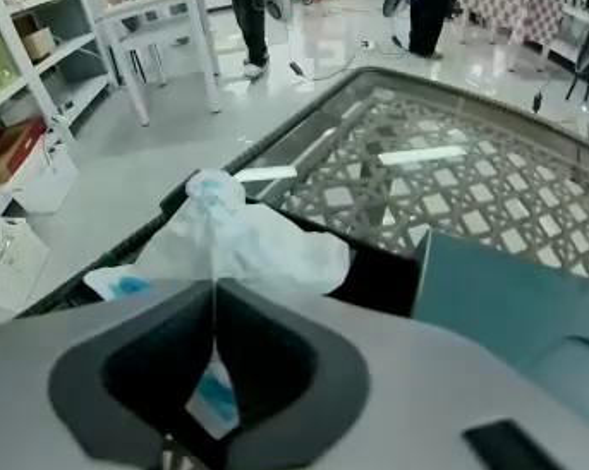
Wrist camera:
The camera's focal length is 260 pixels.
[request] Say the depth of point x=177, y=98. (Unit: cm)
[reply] 160.2 centimetres
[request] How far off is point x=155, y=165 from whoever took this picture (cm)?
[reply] 119.2 centimetres
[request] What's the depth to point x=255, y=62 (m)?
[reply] 1.751 metres
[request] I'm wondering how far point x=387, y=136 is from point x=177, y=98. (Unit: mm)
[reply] 1846 millimetres
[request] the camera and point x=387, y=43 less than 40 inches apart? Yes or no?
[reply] no
